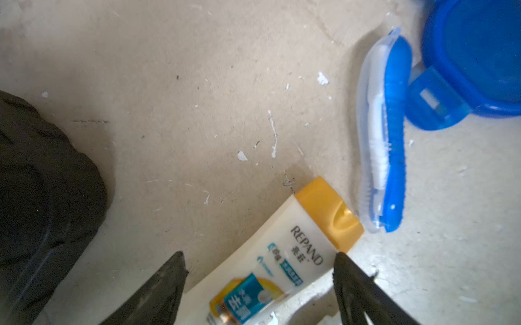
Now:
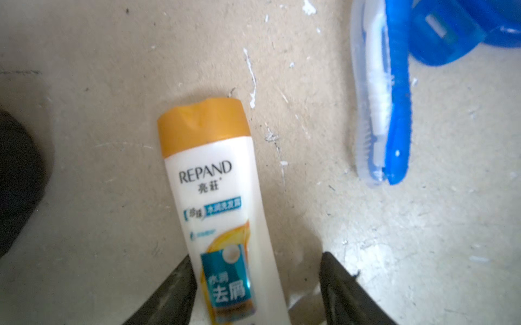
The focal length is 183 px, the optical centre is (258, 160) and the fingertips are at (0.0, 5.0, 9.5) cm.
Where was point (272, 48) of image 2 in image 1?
[291, 111]
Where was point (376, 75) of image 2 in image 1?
[376, 142]
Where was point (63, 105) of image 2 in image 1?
[124, 148]
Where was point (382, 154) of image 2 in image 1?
[380, 206]
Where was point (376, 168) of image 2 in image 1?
[375, 216]
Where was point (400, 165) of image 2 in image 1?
[395, 217]
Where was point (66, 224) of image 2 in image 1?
[121, 243]
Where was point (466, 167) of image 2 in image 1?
[456, 218]
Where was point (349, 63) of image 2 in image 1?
[354, 125]
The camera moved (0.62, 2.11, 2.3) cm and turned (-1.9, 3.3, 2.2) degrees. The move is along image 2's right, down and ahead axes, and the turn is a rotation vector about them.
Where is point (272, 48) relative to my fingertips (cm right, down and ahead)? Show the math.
Same point in image 1: (291, 111)
Lens distortion: small
Without the rotation = (291, 111) rotated by (1.9, -3.3, -2.2) degrees = (278, 104)
Parallax in y = 104 − 48 = 56 px
Pixels from centre = 104 − 160 = -56 px
Depth = (focal length × move down − pixels from centre × move ahead) / parallax = (183 × 2.11 − (-56) × 2.3) / 56 = (386.13 − (-128.8)) / 56 = 514.93 / 56 = 9.2 cm
Right of the camera ≈ 0.7 cm
Down from the camera ≈ -5.3 cm
From the fingertips = (right, down, depth) − fingertips = (0.7, -5.3, 9.2) − (0.0, 5.0, 9.5) = (0.7, -10.3, -0.3) cm
Between the fingers? no
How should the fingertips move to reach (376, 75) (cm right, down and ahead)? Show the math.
Same point in image 1: (376, 142)
Lens distortion: small
Without the rotation = (376, 142) rotated by (1.9, -3.3, -2.2) degrees = (361, 132)
Parallax in y = 132 − 75 = 57 px
Pixels from centre = 132 − 160 = -28 px
Depth = (focal length × move down − pixels from centre × move ahead) / parallax = (183 × 2.11 − (-28) × 2.3) / 57 = (386.13 − (-64.4)) / 57 = 450.53 / 57 = 7.9 cm
Right of the camera ≈ 5.1 cm
Down from the camera ≈ -3.5 cm
From the fingertips = (right, down, depth) − fingertips = (5.1, -3.5, 7.9) − (0.0, 5.0, 9.5) = (5.1, -8.5, -1.6) cm
Between the fingers? no
